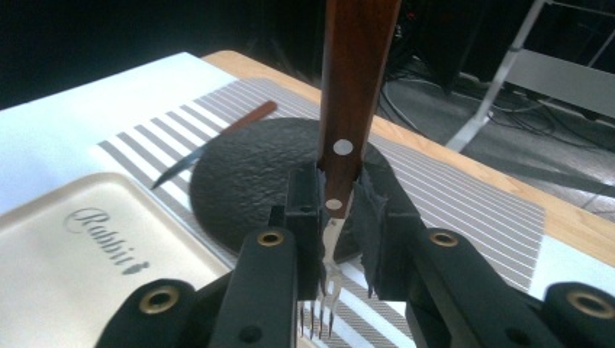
How far is the striped mat seen at 464,196 from me, looking through this camera? Answer in a sentence. Answer: The camera sees the striped mat seen at 464,196 at a depth of 35.1 cm.
Is the surface at 360,300 more distant from the camera than 10 cm? Answer: yep
What is the depth separation between the wood-handled fork seen at 356,71 and the surface at 596,105, the farther of the two? Answer in a sentence. Answer: Behind the wood-handled fork seen at 356,71, at a greater camera distance, sits the surface at 596,105, by 118.0 cm.
What is the Euclidean distance between the surface at 254,168 and the surface at 531,250? Answer in a sentence. Answer: The Euclidean distance from the surface at 254,168 to the surface at 531,250 measures 28.8 cm.
Can you tell how far the surface at 234,161 is from the camera? Answer in a sentence. Answer: The surface at 234,161 lies at roughly 34.6 cm from the camera.
Say the depth of the surface at 254,168. Answer in a sentence. Answer: Seen from the camera, the surface at 254,168 lies at a depth of 34.5 cm.
Depth of the surface at 434,199 from the viewer? Answer in a sentence. Answer: The range from the camera to the surface at 434,199 is 34.4 cm.
Can you tell if the surface at 531,250 is more than 10 cm away from the camera? Answer: yep
